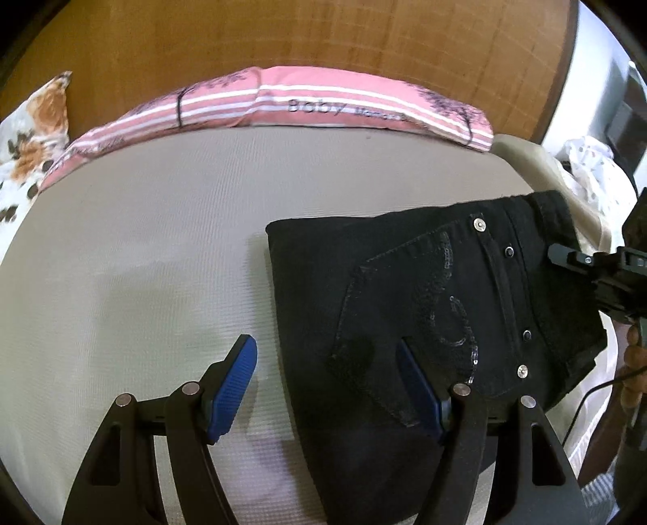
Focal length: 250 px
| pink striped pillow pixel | (283, 101) |
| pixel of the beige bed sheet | (141, 242) |
